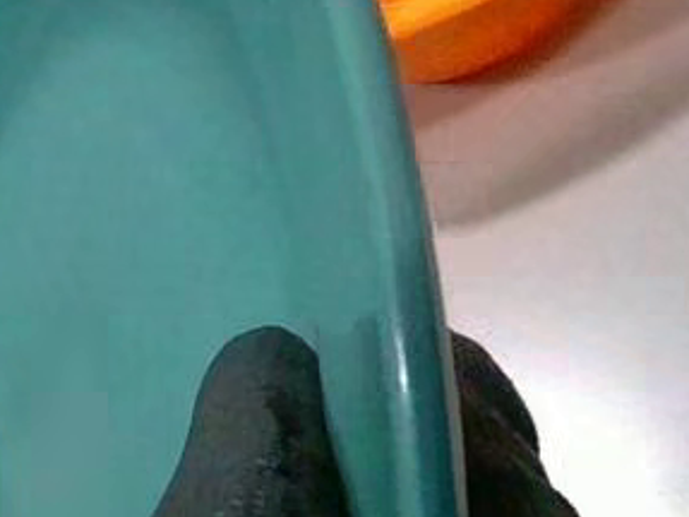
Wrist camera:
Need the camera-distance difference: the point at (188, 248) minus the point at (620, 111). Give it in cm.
Approx. -19.4 cm.
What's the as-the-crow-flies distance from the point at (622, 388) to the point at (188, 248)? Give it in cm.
Approx. 16.1 cm.
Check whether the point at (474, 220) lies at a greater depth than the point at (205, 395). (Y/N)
Y.
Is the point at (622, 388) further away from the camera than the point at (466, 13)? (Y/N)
N.
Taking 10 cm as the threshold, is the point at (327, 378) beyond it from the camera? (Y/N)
N.
